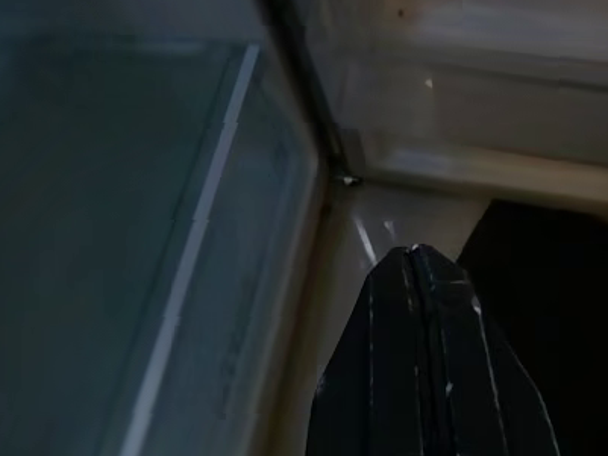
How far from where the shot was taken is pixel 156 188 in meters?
0.502

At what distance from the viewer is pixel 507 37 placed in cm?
41.7

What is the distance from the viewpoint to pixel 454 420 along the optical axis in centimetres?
6.8

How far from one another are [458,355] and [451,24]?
402 mm

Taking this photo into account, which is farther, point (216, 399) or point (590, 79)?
point (216, 399)

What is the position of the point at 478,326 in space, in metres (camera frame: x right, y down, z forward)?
(0.023, 0.013, 0.078)

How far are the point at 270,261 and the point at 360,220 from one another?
0.499 feet

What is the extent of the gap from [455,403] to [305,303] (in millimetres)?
670

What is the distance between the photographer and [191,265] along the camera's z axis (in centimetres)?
46.7

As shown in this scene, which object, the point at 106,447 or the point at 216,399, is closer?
the point at 106,447

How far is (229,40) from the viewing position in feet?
1.694

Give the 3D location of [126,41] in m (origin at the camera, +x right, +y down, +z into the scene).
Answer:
(-0.156, -0.165, 0.548)

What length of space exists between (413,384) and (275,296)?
0.594 metres

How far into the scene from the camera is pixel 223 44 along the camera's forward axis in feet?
1.712

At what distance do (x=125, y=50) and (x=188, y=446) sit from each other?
0.361 metres

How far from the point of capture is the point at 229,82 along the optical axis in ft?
1.674

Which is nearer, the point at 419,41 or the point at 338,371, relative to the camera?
the point at 338,371

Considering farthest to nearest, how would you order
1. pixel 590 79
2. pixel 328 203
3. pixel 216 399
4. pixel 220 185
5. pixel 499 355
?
pixel 328 203 > pixel 216 399 > pixel 220 185 > pixel 590 79 > pixel 499 355

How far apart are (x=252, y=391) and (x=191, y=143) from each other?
0.903ft

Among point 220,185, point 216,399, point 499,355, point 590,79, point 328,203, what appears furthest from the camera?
point 328,203

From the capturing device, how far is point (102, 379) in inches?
18.15

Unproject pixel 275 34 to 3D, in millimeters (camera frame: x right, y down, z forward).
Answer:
(-23, -160, 499)

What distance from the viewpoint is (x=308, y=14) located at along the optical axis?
1.458 feet
